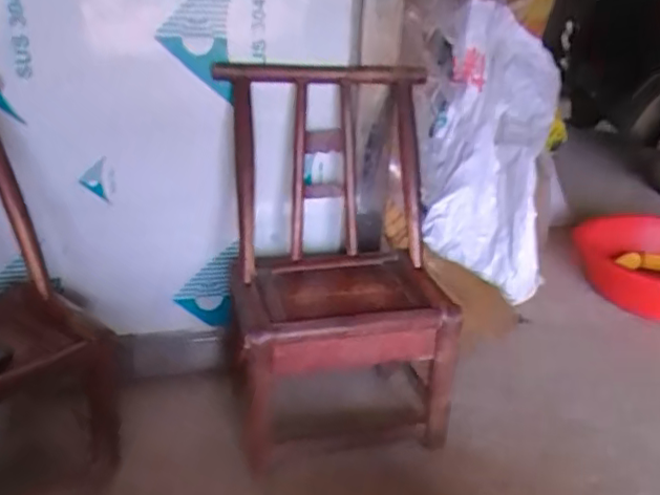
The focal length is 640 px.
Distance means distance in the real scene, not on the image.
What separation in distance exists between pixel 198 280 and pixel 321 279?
258 mm

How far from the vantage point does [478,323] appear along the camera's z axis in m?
1.56

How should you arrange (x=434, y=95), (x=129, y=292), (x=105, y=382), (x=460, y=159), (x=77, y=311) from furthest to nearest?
(x=460, y=159) > (x=434, y=95) > (x=129, y=292) > (x=105, y=382) > (x=77, y=311)

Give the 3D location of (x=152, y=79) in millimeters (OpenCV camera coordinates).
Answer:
(-306, -290, 1097)

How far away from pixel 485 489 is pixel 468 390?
0.26m

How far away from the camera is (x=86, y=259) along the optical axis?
125.7cm

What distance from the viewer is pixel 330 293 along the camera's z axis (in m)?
1.10

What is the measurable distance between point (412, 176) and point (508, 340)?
1.826ft

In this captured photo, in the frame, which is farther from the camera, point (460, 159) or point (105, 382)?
point (460, 159)

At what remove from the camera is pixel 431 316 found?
1.07m

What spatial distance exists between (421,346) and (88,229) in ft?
2.24

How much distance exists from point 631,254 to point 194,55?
4.733 ft

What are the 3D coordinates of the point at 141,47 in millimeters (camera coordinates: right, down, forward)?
(-320, -339, 1079)

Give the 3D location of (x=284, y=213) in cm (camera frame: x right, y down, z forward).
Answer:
(-8.5, -6.4, 119.6)

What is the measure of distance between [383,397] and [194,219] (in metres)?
0.56

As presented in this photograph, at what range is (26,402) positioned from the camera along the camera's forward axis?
116.0 cm

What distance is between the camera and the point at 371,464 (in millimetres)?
1162

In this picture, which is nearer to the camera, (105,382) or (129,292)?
(105,382)

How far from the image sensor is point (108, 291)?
49.67 inches

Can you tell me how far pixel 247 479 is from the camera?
1097 mm

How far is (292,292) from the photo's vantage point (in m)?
1.11

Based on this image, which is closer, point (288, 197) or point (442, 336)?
point (442, 336)

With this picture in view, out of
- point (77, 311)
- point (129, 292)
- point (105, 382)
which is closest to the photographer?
point (77, 311)
